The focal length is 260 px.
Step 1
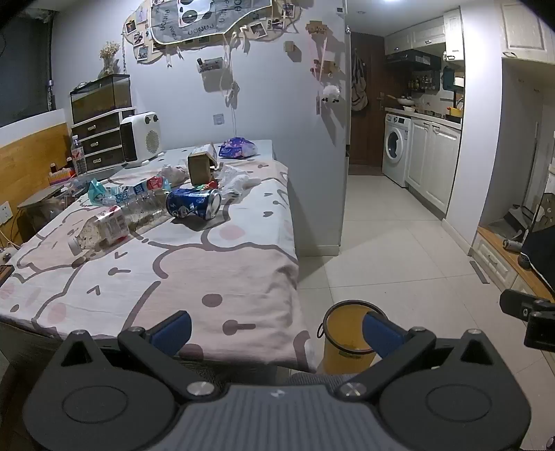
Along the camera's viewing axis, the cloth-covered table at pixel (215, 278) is 33 cm out.
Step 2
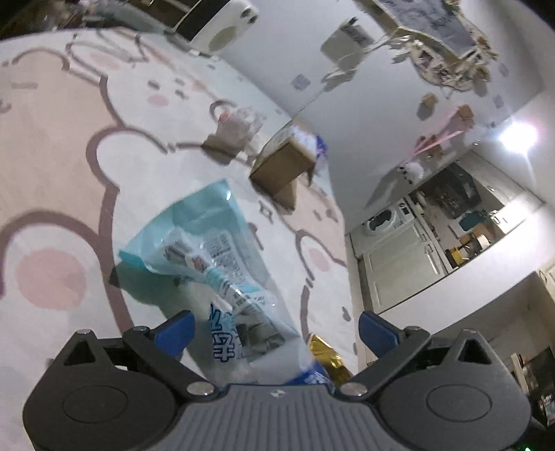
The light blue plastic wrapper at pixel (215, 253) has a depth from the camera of 16 cm.
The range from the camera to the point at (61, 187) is 14 cm.
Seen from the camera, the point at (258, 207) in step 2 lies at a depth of 34 cm.
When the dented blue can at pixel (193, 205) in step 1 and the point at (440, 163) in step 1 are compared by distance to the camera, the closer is the dented blue can at pixel (193, 205) in step 1.
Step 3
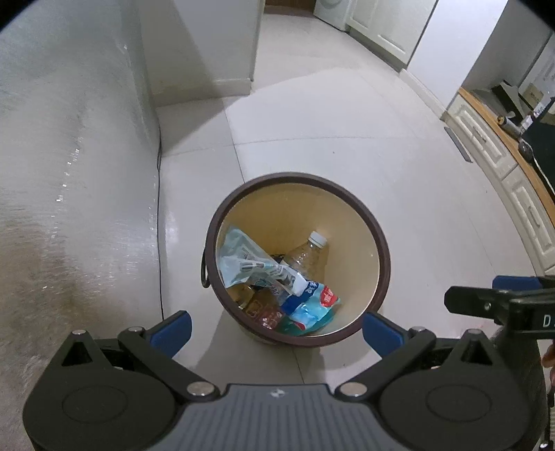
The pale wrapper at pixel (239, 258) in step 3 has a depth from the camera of 36 cm.
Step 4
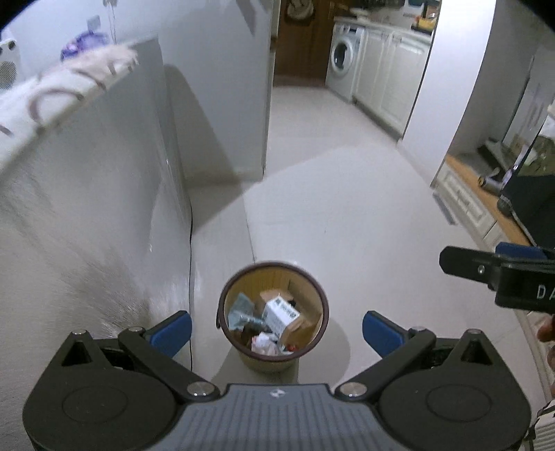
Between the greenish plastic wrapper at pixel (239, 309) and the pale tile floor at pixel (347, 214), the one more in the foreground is the greenish plastic wrapper.
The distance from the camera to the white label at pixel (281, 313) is 57 cm.
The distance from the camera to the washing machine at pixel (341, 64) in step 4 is 204 cm.
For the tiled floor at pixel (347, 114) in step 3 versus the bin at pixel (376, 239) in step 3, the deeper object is the tiled floor.
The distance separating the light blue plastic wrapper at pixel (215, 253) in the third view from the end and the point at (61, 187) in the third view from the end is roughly 13 cm.
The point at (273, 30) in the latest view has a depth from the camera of 70 cm.
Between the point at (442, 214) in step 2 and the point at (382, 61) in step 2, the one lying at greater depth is the point at (442, 214) in step 2.
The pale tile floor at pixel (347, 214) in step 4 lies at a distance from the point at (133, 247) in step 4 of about 95 cm.
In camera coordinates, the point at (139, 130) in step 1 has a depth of 91 cm.
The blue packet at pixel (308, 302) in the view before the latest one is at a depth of 40 cm.
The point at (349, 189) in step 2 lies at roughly 110 cm from the camera.
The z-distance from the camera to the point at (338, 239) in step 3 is 43 cm.
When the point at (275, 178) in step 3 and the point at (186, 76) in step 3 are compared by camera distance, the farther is the point at (186, 76) in step 3.
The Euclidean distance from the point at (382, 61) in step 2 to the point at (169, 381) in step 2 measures 111 cm.
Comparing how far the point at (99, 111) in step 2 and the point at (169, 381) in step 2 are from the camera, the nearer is the point at (169, 381) in step 2.
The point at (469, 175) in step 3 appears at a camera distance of 91 cm.
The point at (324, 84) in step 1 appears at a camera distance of 108 cm.
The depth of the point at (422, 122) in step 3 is 102 cm.
